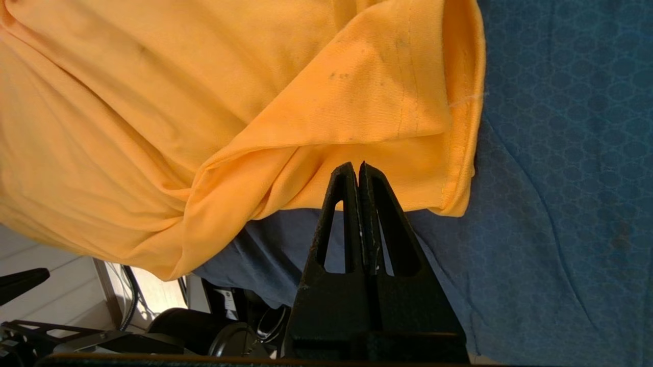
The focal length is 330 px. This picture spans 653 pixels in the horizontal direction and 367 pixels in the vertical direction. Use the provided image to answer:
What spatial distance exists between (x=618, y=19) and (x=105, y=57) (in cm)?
27.5

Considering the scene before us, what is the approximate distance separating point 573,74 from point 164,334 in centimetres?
64.5

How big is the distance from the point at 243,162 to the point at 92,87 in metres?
0.143

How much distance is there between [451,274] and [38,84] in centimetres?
34.2

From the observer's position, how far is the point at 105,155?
261 mm

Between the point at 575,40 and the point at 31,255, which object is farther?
the point at 31,255

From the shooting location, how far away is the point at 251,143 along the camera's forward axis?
161mm

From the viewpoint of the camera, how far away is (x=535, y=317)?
184mm

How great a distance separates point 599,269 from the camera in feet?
0.513

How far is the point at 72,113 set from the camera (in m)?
0.260

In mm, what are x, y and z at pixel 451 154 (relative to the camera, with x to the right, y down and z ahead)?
(57, -13, 152)

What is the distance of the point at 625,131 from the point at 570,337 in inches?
4.65

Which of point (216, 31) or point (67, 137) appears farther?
point (67, 137)

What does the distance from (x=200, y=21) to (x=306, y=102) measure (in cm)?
8.9

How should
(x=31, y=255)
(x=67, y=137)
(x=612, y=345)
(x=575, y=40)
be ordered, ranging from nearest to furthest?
(x=575, y=40), (x=612, y=345), (x=67, y=137), (x=31, y=255)

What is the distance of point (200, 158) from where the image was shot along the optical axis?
214 mm

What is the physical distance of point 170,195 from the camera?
0.230m

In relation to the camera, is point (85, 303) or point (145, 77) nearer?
point (145, 77)

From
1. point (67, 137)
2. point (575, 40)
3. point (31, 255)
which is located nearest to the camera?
point (575, 40)

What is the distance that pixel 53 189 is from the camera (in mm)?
319

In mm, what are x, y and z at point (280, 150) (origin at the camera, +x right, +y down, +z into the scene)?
(-26, -17, 175)

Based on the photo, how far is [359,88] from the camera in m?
0.135

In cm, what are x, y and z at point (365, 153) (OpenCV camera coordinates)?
(1.7, -1.4, 16.0)
